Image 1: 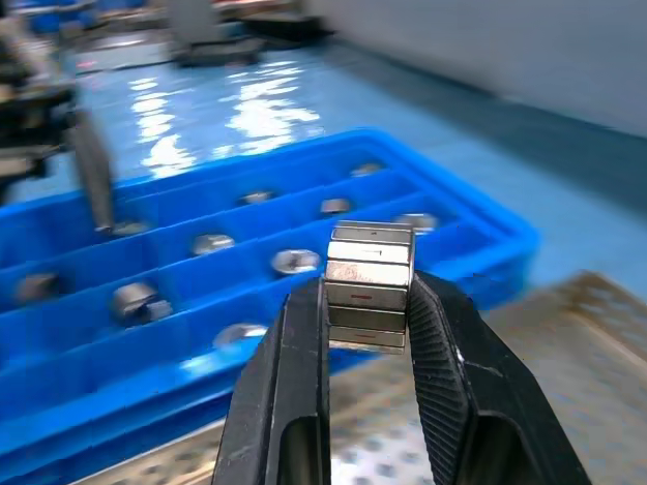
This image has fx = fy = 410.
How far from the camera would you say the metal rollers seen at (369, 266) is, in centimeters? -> 9.6 cm
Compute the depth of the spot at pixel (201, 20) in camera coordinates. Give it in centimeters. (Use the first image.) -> 87.1 cm
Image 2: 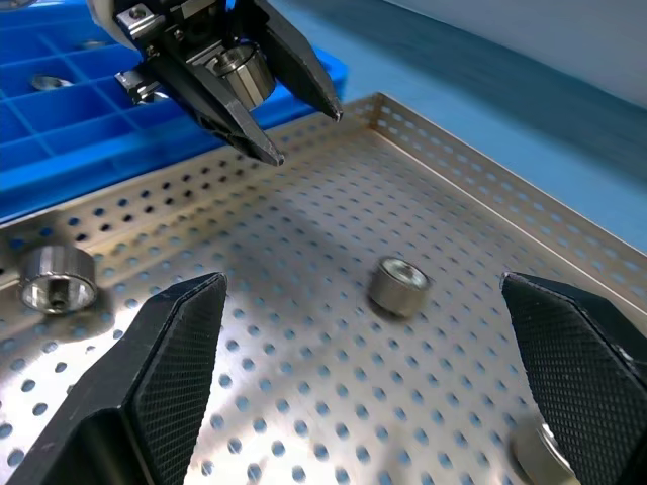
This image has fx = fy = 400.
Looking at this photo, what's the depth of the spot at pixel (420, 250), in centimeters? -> 30.8 cm
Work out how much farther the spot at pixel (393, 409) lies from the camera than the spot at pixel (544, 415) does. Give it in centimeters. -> 13.9 cm
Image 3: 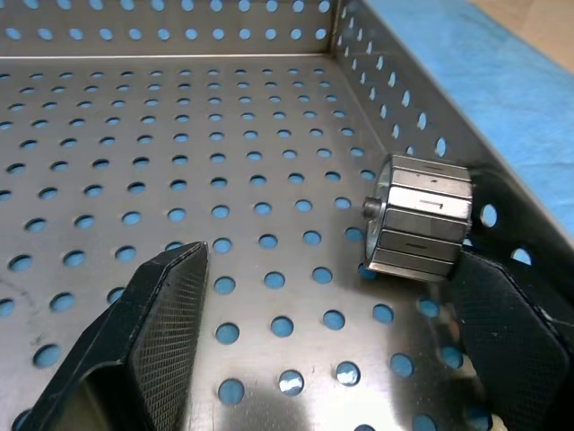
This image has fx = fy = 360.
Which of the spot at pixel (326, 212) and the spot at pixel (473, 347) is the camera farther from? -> the spot at pixel (326, 212)
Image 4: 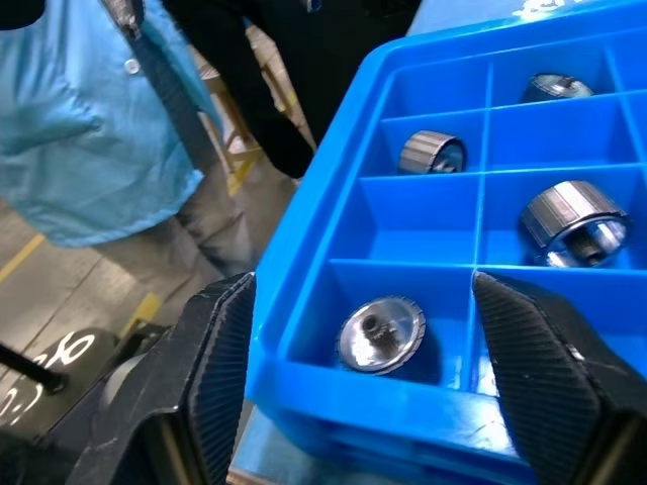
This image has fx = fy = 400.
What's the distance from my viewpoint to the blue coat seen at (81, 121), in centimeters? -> 54.9 cm
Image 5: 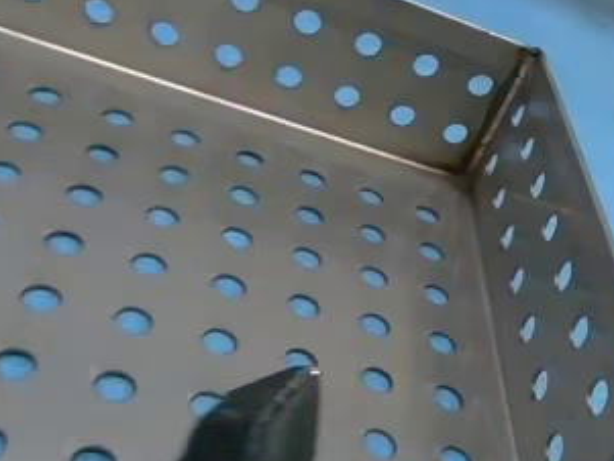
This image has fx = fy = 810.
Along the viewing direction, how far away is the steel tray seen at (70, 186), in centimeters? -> 17.6 cm
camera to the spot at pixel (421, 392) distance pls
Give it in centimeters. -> 16.4 cm
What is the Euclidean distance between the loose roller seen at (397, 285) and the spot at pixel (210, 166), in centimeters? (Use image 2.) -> 16.4 cm
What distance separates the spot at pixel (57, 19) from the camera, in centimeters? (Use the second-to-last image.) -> 49.8 cm
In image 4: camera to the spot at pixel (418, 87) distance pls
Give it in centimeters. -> 23.1 cm
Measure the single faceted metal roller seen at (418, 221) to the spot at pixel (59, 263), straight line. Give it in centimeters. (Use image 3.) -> 10.7 cm
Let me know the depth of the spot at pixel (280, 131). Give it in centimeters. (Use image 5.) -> 21.6 cm
